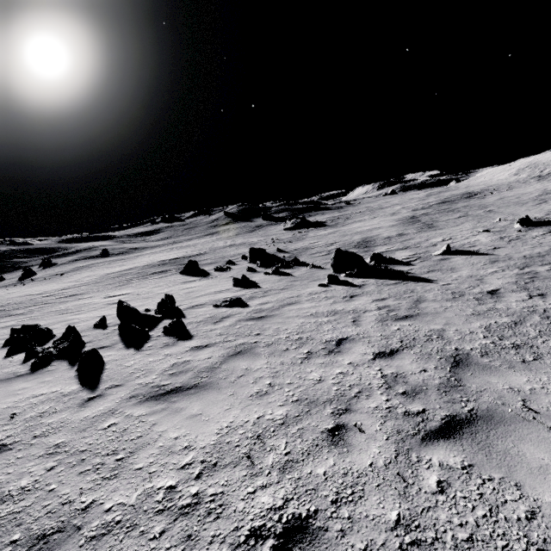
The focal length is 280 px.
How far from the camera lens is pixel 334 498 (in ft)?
8.25

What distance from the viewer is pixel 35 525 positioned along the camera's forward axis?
2.53 metres

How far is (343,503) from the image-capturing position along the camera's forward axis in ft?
8.07

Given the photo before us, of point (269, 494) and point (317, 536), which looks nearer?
point (317, 536)

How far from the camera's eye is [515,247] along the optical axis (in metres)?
14.2

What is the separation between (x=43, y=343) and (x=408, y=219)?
37.1 meters

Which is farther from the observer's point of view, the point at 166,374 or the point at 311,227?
the point at 311,227

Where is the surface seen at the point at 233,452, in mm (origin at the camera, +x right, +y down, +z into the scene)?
(-482, 2043, 3182)

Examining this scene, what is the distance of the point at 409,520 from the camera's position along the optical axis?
227cm

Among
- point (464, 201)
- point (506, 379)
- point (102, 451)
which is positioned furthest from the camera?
point (464, 201)

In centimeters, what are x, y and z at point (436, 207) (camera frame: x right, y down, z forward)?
(2521, -1061, 4325)

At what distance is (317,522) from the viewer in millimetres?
2316

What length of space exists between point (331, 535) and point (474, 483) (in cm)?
145

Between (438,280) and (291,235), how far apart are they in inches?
1301

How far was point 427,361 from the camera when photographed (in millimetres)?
4840

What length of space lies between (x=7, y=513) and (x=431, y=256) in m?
17.5

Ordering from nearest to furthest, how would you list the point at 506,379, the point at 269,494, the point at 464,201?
the point at 269,494 < the point at 506,379 < the point at 464,201

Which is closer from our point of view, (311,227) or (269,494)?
(269,494)

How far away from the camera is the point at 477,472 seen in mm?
2664

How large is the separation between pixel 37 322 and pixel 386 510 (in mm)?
15774

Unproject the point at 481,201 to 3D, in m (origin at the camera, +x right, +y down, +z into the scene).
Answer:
(29.52, -10.54, 39.44)

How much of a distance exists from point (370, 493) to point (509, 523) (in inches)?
41.1

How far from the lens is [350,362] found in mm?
5039
